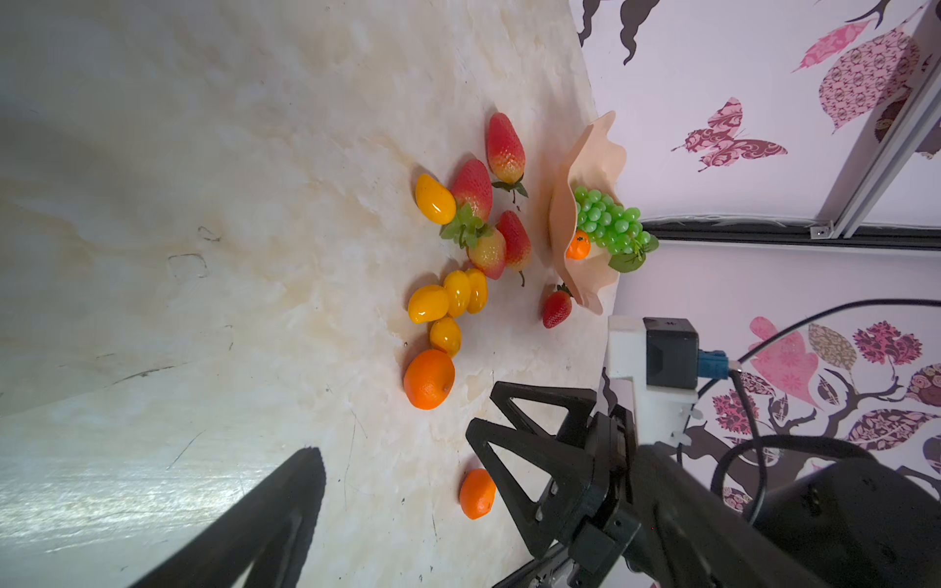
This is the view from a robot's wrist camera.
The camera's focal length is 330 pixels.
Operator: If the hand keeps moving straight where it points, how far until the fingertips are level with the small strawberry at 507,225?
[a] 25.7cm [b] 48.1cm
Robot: a
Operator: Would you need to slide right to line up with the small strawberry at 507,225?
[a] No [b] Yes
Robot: b
